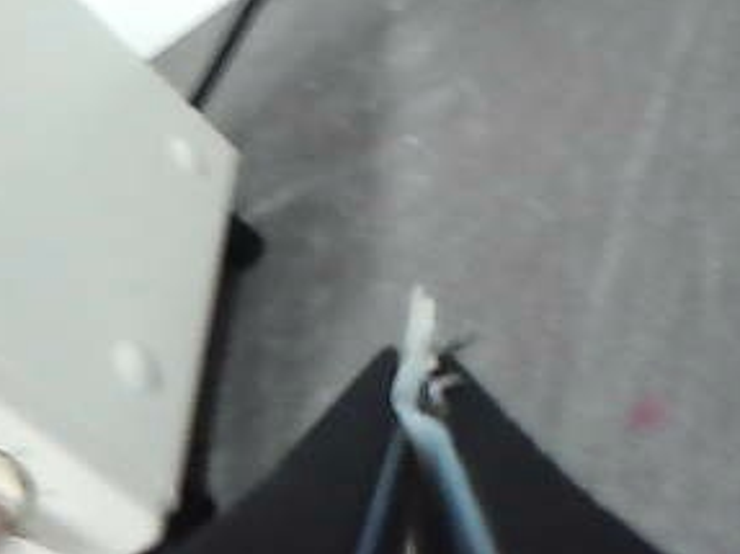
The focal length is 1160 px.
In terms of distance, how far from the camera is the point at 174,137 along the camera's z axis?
0.461 m

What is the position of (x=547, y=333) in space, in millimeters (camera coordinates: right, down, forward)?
(52, 17, 341)

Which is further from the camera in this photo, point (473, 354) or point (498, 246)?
point (498, 246)

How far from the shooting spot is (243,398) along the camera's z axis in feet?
1.405

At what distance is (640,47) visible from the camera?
0.408 metres

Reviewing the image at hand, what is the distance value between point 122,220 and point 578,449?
18.0 cm

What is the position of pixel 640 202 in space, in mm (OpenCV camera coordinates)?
(82, -23, 350)

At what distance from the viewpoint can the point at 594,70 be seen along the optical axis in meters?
0.419

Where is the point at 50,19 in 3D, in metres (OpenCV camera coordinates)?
(-0.117, -0.095, 0.425)

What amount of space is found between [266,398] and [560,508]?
1.081 ft

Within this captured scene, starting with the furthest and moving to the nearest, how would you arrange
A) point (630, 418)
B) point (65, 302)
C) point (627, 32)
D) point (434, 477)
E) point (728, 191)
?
point (627, 32)
point (65, 302)
point (728, 191)
point (630, 418)
point (434, 477)

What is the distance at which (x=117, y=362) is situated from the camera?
0.363 meters

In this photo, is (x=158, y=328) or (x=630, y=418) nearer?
(x=630, y=418)

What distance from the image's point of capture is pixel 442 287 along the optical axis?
1.285 ft

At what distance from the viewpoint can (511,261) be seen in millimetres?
376

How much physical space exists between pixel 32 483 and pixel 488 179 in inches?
7.22

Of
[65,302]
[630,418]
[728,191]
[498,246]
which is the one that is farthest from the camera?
[498,246]

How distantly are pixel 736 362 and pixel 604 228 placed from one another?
3.10 inches

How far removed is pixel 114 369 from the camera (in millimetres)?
361

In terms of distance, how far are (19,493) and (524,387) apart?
143 mm

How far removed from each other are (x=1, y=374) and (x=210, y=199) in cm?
15.3

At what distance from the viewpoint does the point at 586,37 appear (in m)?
0.439

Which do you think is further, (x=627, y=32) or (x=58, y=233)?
(x=627, y=32)
